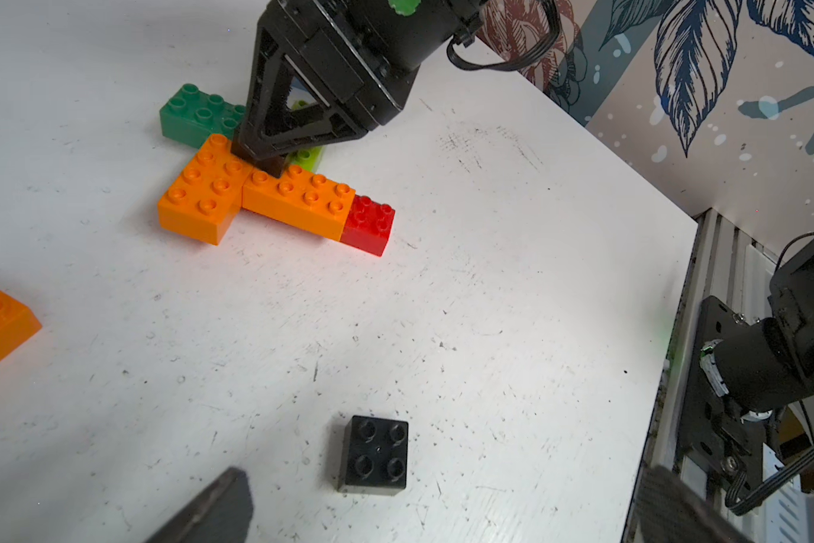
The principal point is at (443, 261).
1. Relative to the camera, what is the 3D location of the black square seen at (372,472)? Give three values in metres along the axes x right, y down, z forward.
(-0.035, 0.100, 0.198)
